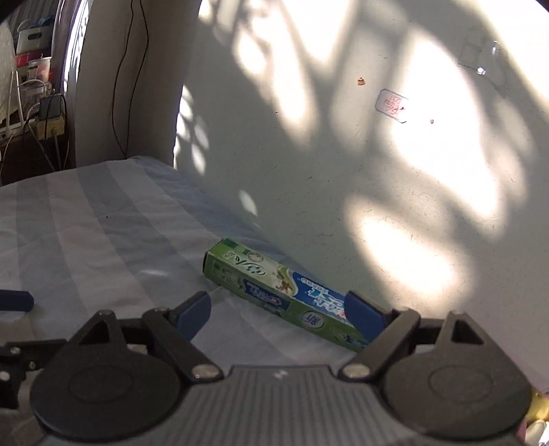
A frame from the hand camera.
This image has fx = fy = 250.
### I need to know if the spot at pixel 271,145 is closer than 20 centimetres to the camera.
No.

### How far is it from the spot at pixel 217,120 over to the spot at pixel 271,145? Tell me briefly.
They're about 10.7 centimetres apart.

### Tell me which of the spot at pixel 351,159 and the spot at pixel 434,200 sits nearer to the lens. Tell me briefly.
I'd say the spot at pixel 434,200.

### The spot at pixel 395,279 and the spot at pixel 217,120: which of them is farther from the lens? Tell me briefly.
Looks like the spot at pixel 217,120.

